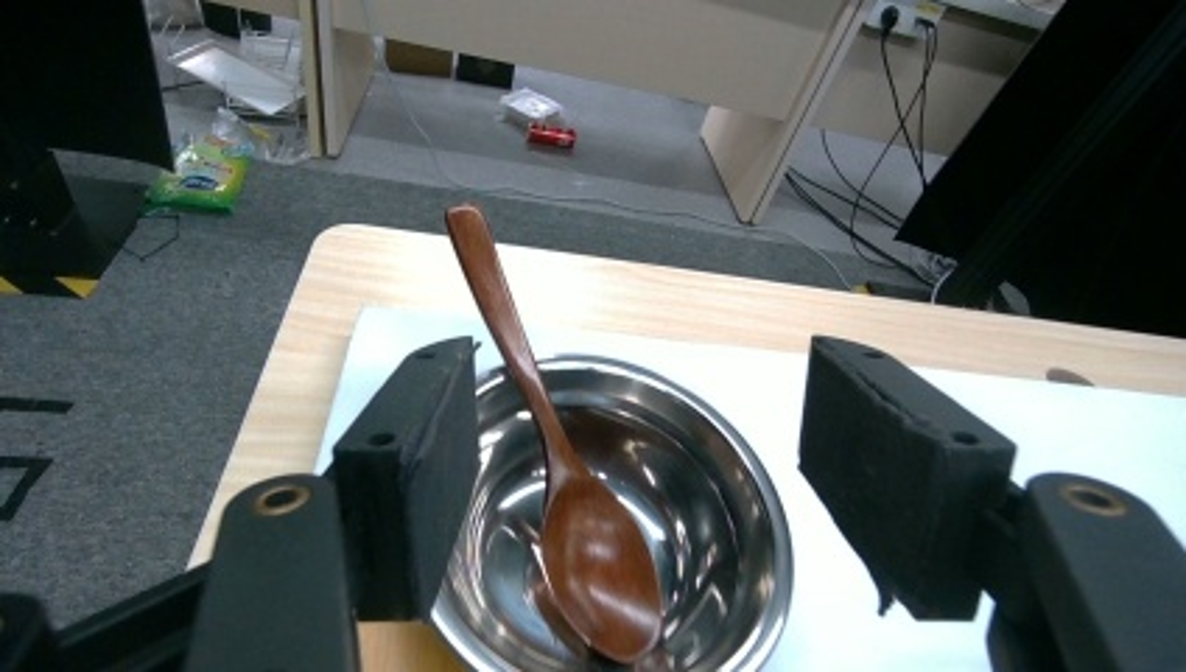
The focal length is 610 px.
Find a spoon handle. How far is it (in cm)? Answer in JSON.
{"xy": [471, 236], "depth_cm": 24.2}
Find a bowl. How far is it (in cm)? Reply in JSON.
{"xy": [664, 452], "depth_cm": 25.4}
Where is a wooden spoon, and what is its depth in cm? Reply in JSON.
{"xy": [599, 564], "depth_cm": 21.9}
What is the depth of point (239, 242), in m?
1.256
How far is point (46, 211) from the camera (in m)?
1.114
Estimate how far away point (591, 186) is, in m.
1.776
